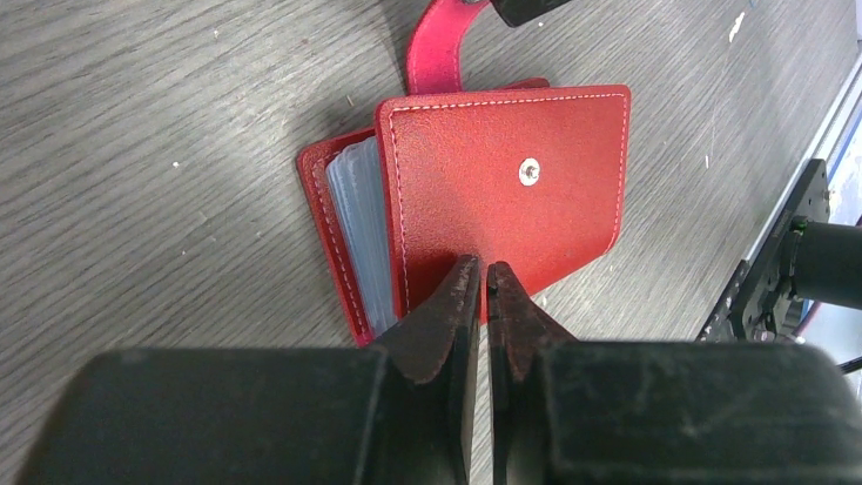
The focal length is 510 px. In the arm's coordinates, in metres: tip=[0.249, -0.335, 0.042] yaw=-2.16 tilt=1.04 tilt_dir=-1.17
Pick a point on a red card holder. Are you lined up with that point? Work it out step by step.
Red card holder: at (479, 203)
Spot straight below the gripper: (423, 255)
Error right in the picture ≈ -0.001 m
Error up in the picture ≈ 0.019 m
Picture right, in the arm's axes = (cos(yaw), sin(yaw)) = (cos(-2.16), sin(-2.16)) = (-0.556, -0.831)
Picture up, in the arm's axes = (-sin(yaw), cos(yaw)) = (0.831, -0.556)
Move = error right * picture right + error up * picture up = -0.001 * (-0.556, -0.831) + 0.019 * (0.831, -0.556) = (0.016, -0.010) m
Target = tip + move = (0.249, -0.335) + (0.016, -0.010) = (0.265, -0.345) m
Length of the move = sqrt(0.016^2 + (-0.010)^2) = 0.019 m
Lined up (within 0.02 m)? 0.019 < 0.02, so yes
